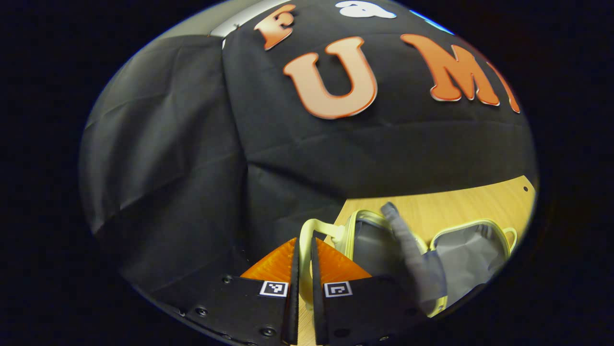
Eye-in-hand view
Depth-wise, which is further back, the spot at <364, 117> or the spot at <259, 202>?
the spot at <259, 202>
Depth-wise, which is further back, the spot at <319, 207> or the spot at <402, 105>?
the spot at <319, 207>
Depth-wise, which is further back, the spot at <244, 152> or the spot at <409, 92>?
the spot at <244, 152>
